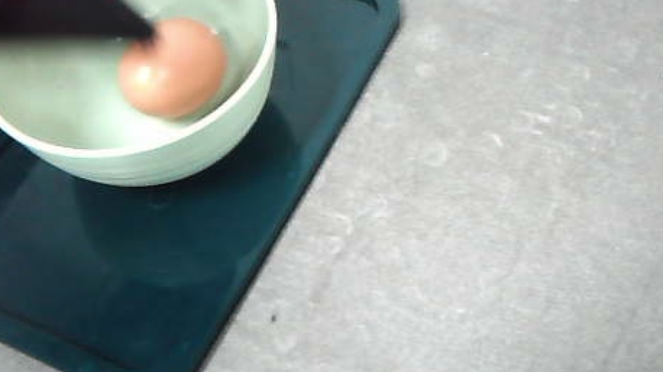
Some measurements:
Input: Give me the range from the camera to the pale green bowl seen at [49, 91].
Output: ~12 in.
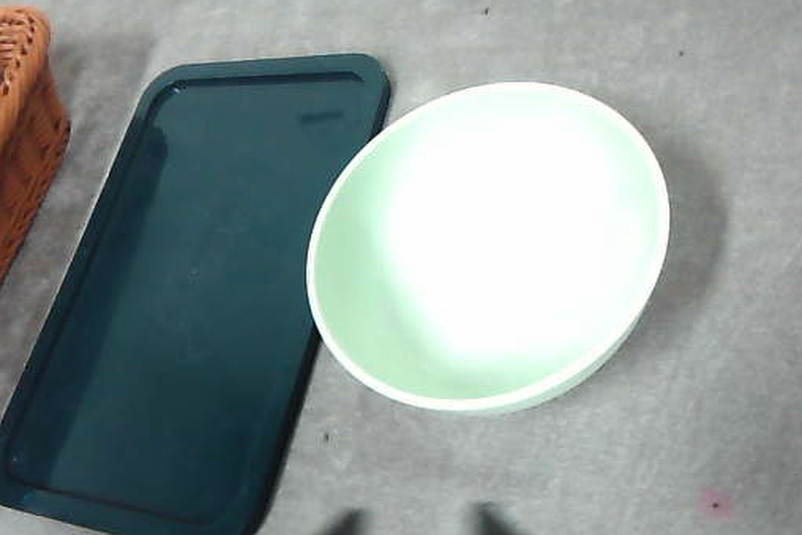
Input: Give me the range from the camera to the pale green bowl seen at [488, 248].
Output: ~13 in.
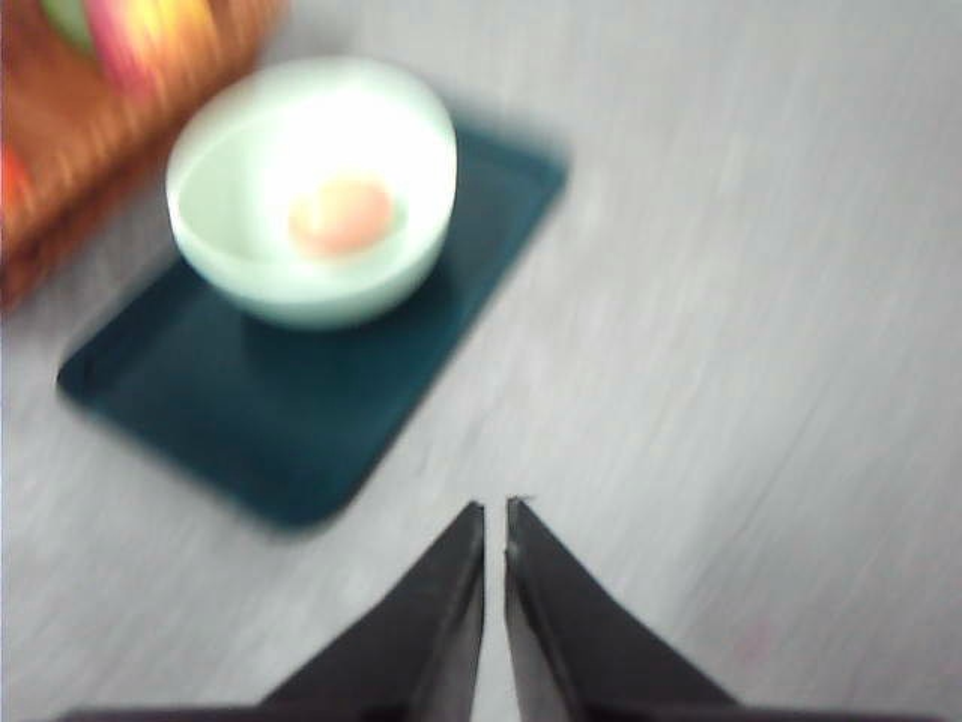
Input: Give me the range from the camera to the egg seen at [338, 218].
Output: ~14 in.
